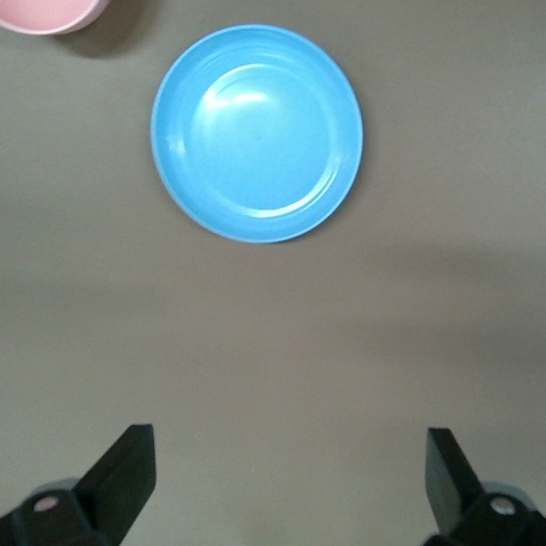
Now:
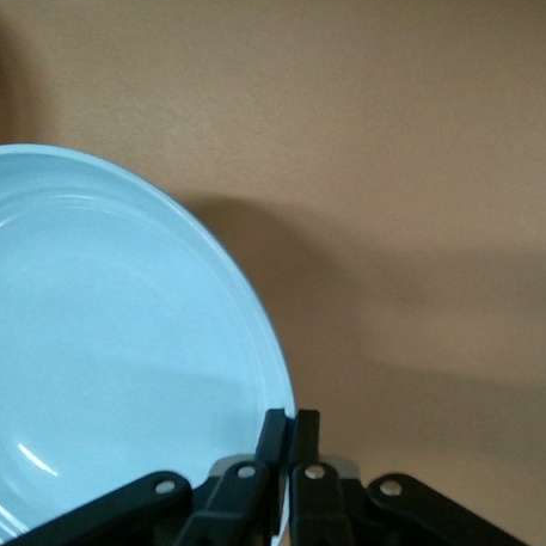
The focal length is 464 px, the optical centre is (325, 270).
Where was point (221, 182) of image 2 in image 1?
[276, 18]
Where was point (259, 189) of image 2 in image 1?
[298, 22]
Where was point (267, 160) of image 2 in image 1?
[302, 4]
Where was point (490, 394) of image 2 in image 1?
[429, 140]
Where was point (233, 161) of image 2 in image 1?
[283, 5]
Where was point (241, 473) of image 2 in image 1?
on the gripper
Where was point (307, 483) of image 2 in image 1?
on the gripper
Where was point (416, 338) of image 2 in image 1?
[388, 108]
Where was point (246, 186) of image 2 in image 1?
[291, 20]
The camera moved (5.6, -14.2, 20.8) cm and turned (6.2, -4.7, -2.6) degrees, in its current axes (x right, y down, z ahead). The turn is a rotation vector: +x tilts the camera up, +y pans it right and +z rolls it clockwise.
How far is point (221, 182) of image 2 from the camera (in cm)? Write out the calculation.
Same point in image 1: (276, 18)
Lens distortion: small
Corrected for the turn = (276, 18) rotated by (-6.2, 4.7, 2.6) degrees = (325, 80)
Shift in x = 325 - 221 = 104 px
Pixels from centre = 325 - 325 = 0 px
Depth = (focal length * move right - pixels from centre * move ahead) / shift = (464 * 5.6 - 0 * 20.8) / 104 = (2598.4 - 0) / 104 = 2598.4 / 104 = 25.0 cm
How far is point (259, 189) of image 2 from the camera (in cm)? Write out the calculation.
Same point in image 1: (298, 22)
Lens distortion: small
Corrected for the turn = (298, 22) rotated by (-6.2, 4.7, 2.6) degrees = (346, 83)
Shift in y = 83 - 189 = -106 px
Pixels from centre = 83 - 270 = -187 px
Depth = (focal length * move down - pixels from centre * move ahead) / shift = (464 * (-14.2) - (-187) * 20.8) / (-106) = (-6588.8 - (-3889.6)) / (-106) = -2699.2 / (-106) = 25.5 cm
